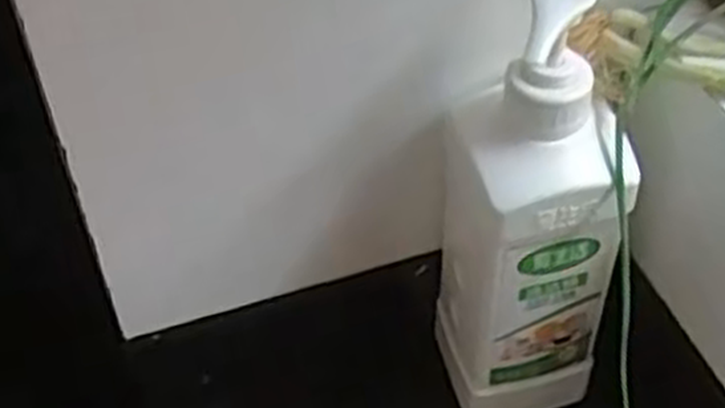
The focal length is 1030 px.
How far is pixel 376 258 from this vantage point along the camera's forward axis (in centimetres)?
59.6

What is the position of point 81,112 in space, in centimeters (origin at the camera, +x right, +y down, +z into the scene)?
(-12.4, -4.0, 46.1)

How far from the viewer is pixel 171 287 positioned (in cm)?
55.6

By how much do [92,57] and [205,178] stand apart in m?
0.09

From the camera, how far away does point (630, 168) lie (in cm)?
47.8

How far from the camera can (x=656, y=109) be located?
545mm

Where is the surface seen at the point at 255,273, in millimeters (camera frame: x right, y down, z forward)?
(-59, 38, 570)

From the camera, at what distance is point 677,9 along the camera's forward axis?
1.708 feet

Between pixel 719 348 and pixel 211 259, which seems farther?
pixel 719 348

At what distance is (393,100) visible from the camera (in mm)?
510

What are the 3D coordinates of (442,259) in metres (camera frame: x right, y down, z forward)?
(0.047, 0.033, 0.608)

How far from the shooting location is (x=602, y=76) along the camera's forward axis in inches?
19.86

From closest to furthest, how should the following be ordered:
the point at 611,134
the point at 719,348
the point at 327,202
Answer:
the point at 611,134 → the point at 327,202 → the point at 719,348

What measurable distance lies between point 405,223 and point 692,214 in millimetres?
164

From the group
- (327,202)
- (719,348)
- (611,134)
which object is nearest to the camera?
(611,134)

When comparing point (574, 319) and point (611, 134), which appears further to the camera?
point (574, 319)

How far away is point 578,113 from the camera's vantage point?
0.47m

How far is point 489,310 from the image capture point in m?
0.53

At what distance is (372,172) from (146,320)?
0.490 feet

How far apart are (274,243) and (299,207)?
0.095 ft

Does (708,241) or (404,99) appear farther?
(708,241)

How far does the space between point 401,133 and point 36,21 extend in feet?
0.62
